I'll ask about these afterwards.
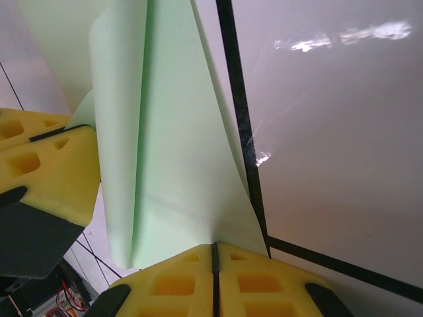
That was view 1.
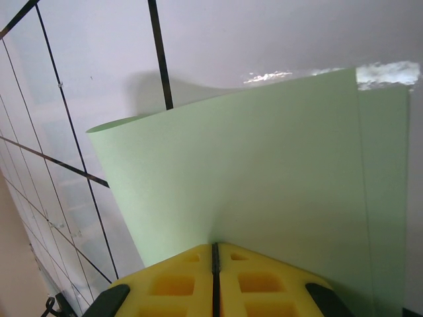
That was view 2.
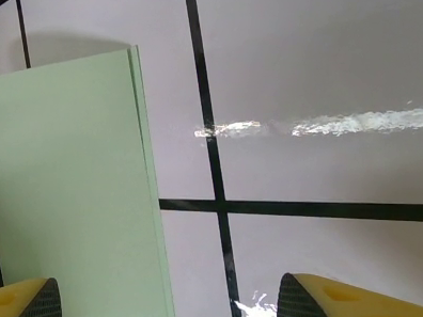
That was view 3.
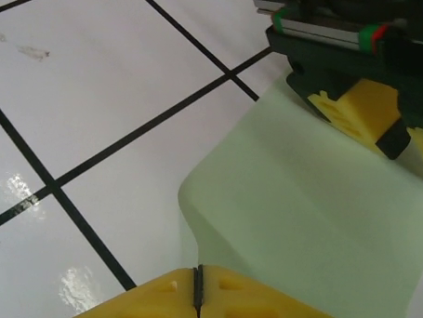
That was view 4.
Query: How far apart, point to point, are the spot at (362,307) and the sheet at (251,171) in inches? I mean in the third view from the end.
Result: Approx. 1.6 inches
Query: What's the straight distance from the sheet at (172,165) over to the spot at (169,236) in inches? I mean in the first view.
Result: Approx. 1.6 inches
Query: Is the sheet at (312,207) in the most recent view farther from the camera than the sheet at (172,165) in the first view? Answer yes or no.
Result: Yes
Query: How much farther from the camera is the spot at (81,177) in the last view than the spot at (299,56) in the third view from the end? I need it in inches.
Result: 3.6 inches
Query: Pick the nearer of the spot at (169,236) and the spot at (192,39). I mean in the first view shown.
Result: The spot at (192,39)
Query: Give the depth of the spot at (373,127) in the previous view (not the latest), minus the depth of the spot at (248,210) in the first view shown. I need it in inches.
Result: 1.1 inches
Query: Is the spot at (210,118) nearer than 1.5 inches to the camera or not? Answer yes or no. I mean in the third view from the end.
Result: No
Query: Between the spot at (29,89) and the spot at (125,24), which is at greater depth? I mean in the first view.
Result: The spot at (29,89)
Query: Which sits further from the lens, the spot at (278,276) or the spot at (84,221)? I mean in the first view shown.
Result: The spot at (84,221)
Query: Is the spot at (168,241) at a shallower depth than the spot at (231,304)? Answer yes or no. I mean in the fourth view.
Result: No
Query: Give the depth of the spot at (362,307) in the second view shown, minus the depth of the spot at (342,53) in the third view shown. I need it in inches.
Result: -1.7 inches
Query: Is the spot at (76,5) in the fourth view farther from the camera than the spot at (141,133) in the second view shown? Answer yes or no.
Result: Yes
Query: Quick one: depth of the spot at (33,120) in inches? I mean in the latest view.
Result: Approx. 6.0 inches
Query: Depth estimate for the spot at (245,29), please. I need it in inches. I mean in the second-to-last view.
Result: Approx. 4.7 inches
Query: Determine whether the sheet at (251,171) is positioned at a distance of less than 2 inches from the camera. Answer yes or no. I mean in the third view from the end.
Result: No
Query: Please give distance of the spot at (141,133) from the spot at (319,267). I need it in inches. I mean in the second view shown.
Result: Approx. 2.8 inches
